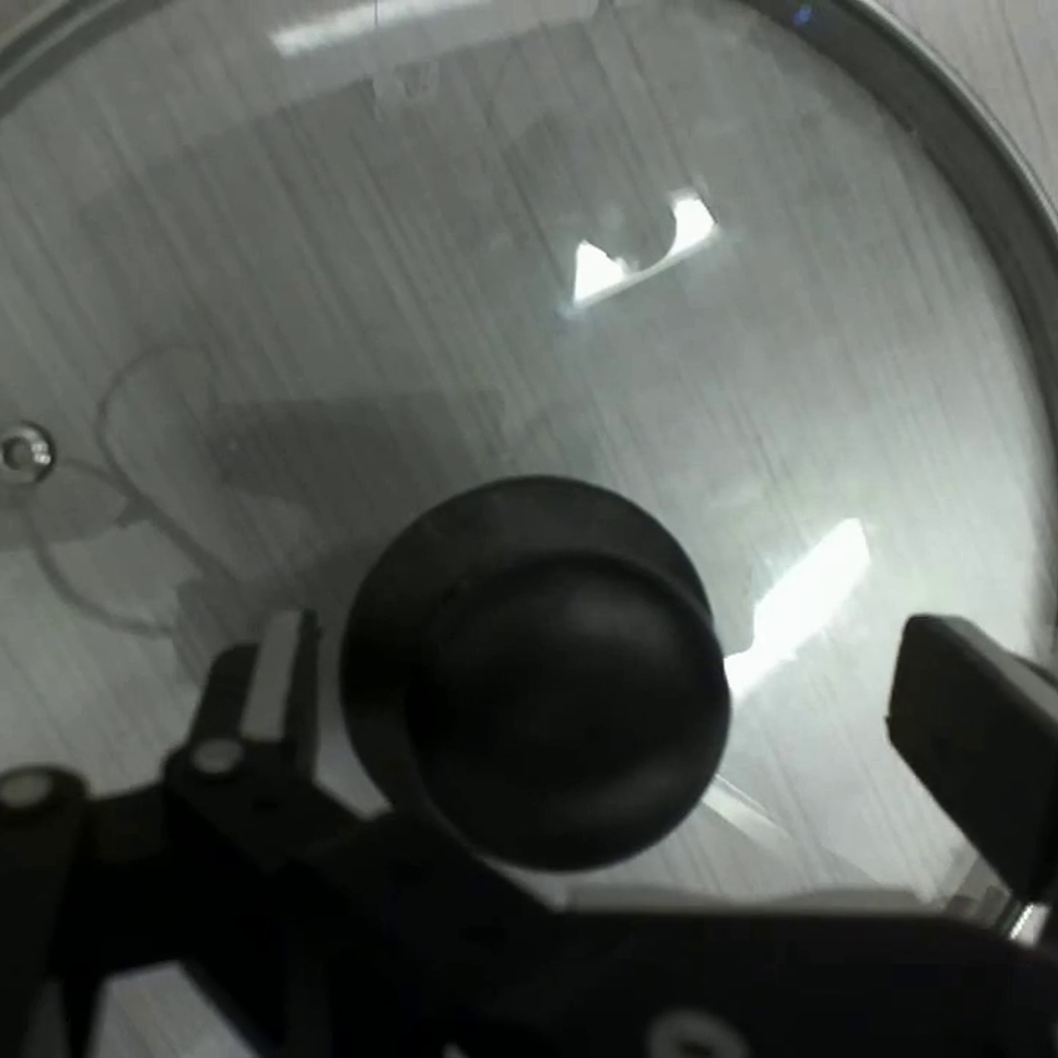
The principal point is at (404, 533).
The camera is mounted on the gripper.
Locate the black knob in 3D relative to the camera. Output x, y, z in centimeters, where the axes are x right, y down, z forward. 1.7, 1.7, 13.8
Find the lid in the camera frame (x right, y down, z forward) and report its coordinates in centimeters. -1.5, -4.7, 18.6
